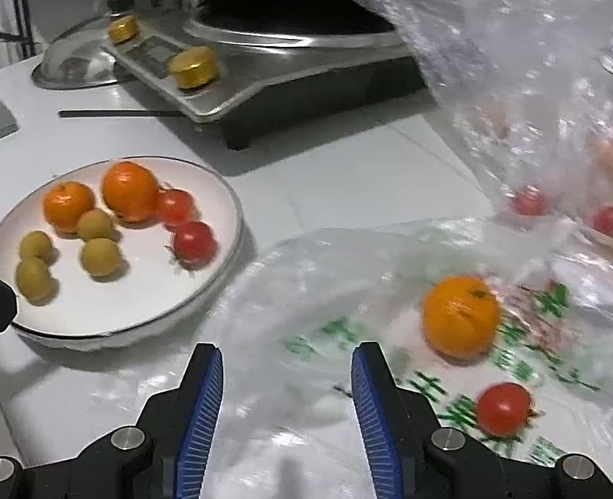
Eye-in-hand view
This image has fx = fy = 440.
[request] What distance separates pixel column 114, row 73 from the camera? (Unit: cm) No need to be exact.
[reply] I'd say 56 centimetres.
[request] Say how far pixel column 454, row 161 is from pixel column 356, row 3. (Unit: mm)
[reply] Just about 224 millimetres.
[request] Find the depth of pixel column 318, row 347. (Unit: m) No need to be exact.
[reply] Its depth is about 0.23 metres.
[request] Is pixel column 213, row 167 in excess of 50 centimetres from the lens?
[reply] No.
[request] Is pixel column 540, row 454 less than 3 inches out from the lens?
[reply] No.
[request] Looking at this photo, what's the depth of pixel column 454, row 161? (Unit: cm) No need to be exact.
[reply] It's roughly 40 centimetres from the lens.
